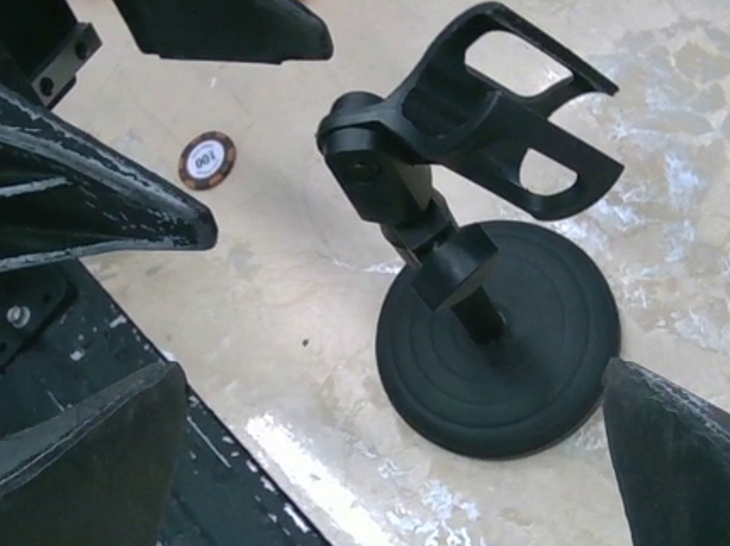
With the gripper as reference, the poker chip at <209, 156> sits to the left.
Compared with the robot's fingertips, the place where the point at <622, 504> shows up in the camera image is lower.
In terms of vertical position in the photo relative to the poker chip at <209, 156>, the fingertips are further down.
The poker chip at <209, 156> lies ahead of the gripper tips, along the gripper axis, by 29.0 centimetres.
